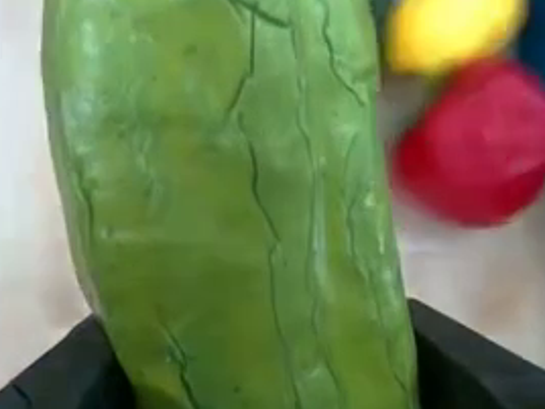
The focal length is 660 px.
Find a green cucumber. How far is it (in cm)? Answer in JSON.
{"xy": [212, 49], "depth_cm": 7.3}
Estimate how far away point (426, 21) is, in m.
0.278
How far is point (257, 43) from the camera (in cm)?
7.3
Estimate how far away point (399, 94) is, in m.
0.311
